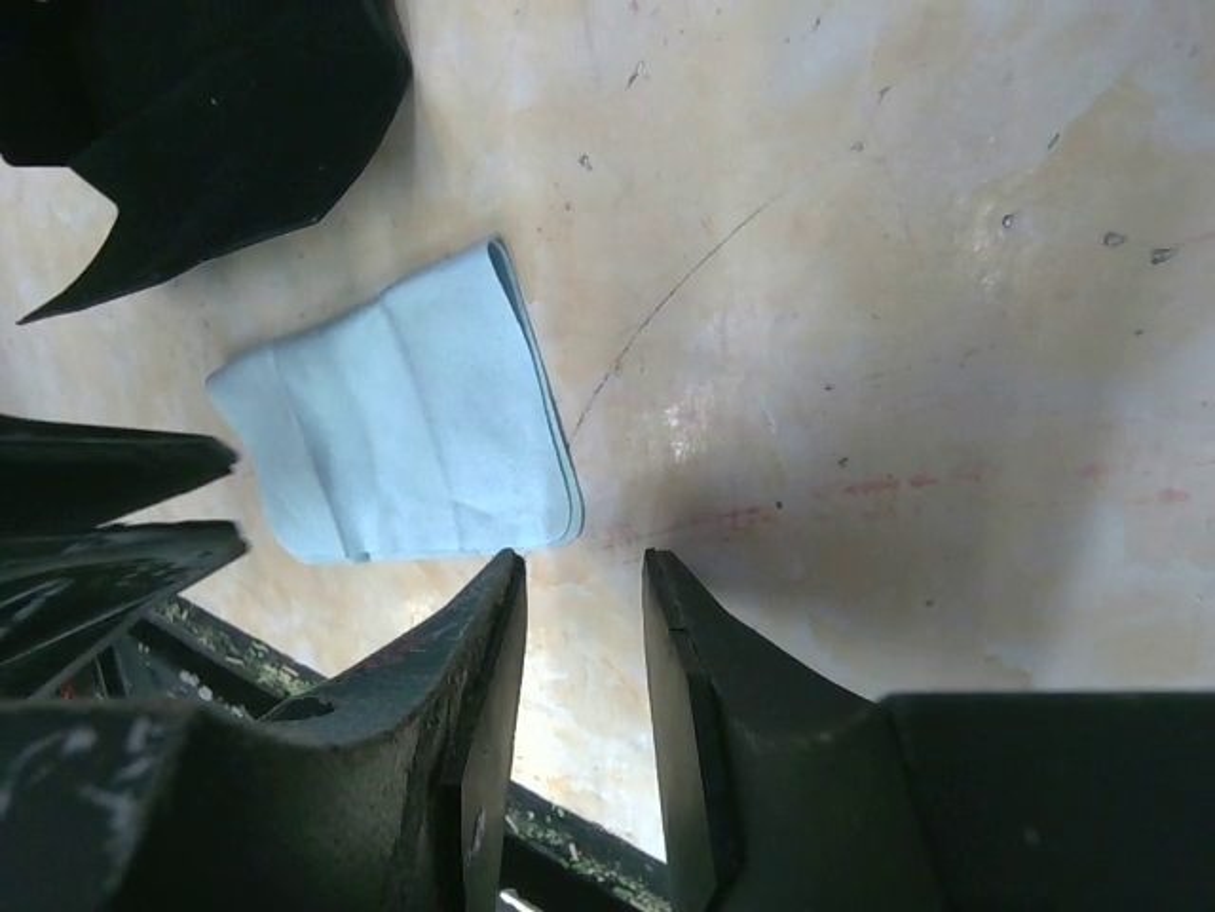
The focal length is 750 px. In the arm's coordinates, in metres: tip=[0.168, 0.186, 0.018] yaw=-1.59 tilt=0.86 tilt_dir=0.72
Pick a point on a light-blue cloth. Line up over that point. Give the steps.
Light-blue cloth: pixel (399, 426)
Going straight down, the gripper lands at: (620, 546)
Offset right in the image ~ -0.070 m
Offset up in the image ~ 0.017 m
Image right, in the arm's axes = (cos(yaw), sin(yaw)) = (cos(-1.59), sin(-1.59)) = (-0.019, -1.000)
Image up, in the arm's axes = (-sin(yaw), cos(yaw)) = (1.000, -0.019)
Move = offset right * image right + offset up * image up = -0.070 * (-0.019, -1.000) + 0.017 * (1.000, -0.019) = (0.018, 0.070) m
Goal = tip + move = (0.168, 0.186) + (0.018, 0.070) = (0.186, 0.256) m
Distance to move = sqrt(0.018**2 + 0.070**2) = 0.072 m
Lined up before moving (within 0.02 m)? 0.072 >= 0.02, so no
